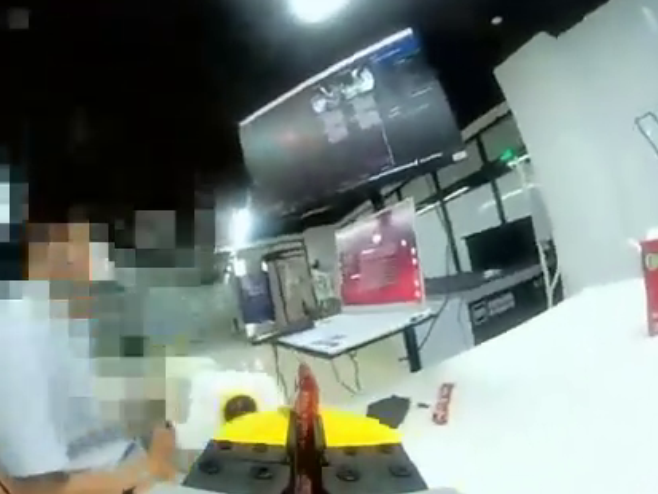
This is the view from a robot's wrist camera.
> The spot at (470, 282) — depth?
Around 2.53 meters
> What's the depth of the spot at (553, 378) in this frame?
Around 0.43 meters
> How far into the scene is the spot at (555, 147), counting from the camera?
Around 2.19 meters
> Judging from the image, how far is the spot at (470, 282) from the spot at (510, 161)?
Around 1.77 meters
